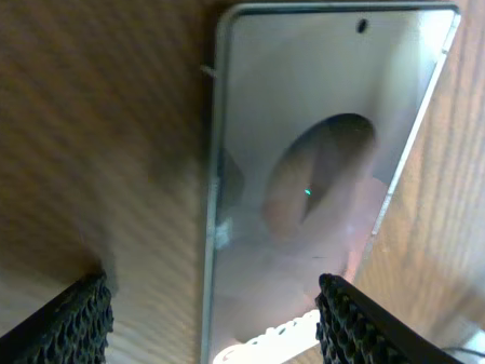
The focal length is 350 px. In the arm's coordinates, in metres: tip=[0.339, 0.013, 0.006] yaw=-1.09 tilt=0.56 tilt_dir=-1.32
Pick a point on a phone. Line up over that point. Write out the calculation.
Phone: pixel (328, 67)
Where the gripper would land: (186, 251)
Error right in the picture ≈ 0.035 m
Error up in the picture ≈ 0.055 m
Picture right, in the arm's axes = (cos(yaw), sin(yaw)) = (cos(-1.09), sin(-1.09)) = (0.462, -0.887)
Picture up, in the arm's axes = (-sin(yaw), cos(yaw)) = (0.887, 0.462)
Move = error right × picture right + error up × picture up = 0.035 × (0.462, -0.887) + 0.055 × (0.887, 0.462) = (0.065, -0.006) m
New position = tip + move = (0.339, 0.013) + (0.065, -0.006) = (0.404, 0.007) m
Length of the move = √(0.065² + (-0.006)²) = 0.065 m
Lined up before the move (within 0.02 m)? 0.065 ≥ 0.02, so no
